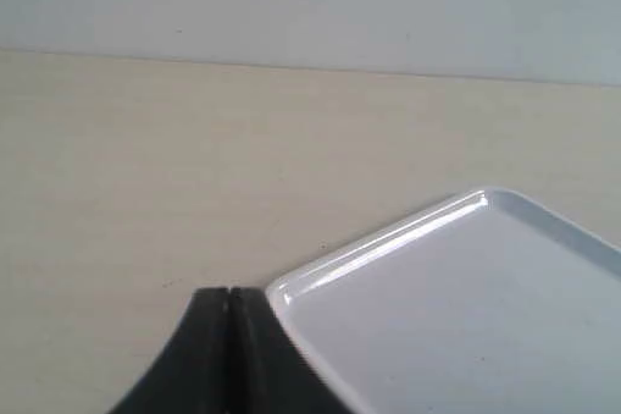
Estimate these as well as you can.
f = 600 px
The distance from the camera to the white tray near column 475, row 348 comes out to 358mm.
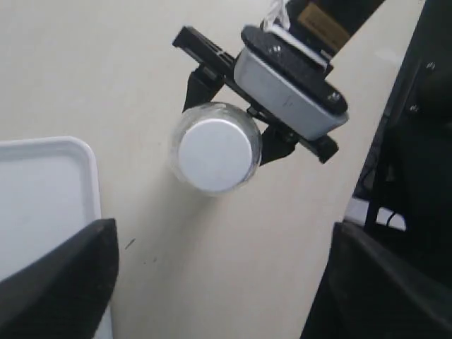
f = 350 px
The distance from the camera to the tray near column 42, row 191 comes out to 371mm.
